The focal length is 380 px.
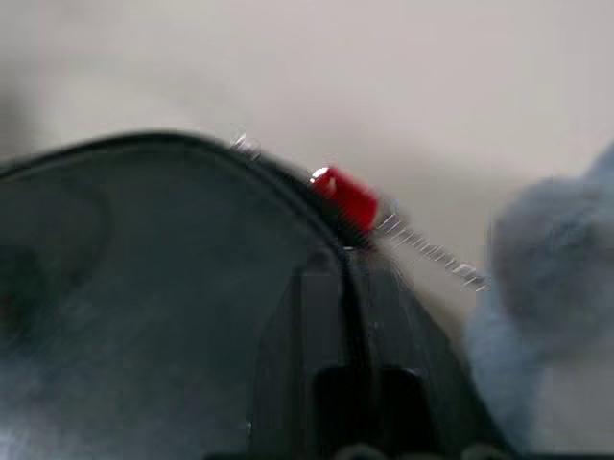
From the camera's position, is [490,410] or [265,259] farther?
[265,259]

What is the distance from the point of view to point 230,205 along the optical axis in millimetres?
124

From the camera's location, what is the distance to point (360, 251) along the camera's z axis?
91 mm

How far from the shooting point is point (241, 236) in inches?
4.69

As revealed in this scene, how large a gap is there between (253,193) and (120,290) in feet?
0.171

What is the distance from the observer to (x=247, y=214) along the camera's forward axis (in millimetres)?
121

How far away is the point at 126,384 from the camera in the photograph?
10.4cm

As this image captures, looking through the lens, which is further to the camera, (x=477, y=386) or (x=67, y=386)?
(x=67, y=386)

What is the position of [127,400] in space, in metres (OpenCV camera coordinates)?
(-0.047, 0.046, 0.102)

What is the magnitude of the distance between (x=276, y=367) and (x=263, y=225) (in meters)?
0.059

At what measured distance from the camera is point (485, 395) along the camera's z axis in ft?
0.216

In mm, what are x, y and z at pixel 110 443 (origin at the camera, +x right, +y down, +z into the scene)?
(-50, 56, 98)

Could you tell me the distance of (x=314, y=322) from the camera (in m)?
0.069

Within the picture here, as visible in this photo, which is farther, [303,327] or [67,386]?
[67,386]

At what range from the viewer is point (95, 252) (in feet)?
0.430

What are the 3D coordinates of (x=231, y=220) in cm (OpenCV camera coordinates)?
(-2.3, -0.3, 12.2)

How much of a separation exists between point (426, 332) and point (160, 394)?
72 millimetres

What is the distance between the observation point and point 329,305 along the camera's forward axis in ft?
0.238

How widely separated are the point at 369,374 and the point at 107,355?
0.082 meters
